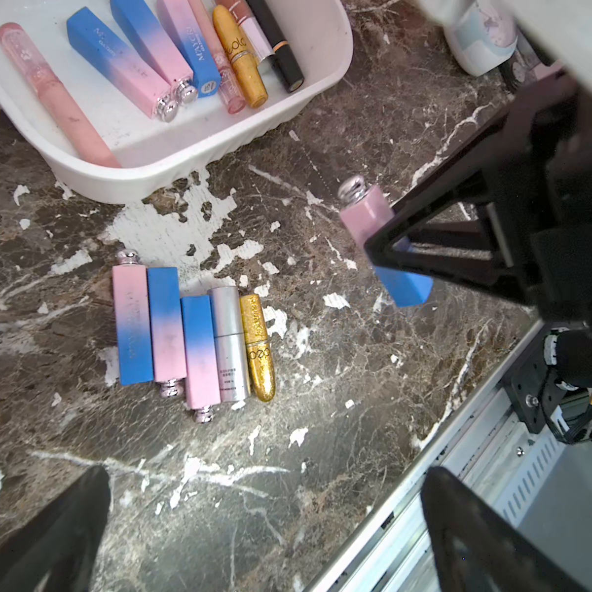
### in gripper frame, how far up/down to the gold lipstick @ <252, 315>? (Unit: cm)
3.4 cm down

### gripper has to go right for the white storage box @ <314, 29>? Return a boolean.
true

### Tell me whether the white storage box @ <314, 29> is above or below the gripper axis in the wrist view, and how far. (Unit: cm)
14.8 cm up

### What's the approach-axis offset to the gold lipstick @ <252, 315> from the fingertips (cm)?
roughly 14.8 cm

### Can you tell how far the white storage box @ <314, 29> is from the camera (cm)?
roughly 27.4 cm

